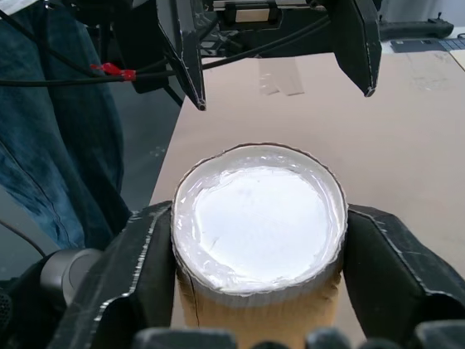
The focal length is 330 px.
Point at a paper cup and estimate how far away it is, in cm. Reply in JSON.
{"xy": [260, 219], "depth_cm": 9.5}
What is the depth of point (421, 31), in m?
0.946
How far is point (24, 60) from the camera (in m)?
0.570
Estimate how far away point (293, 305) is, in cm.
8.4
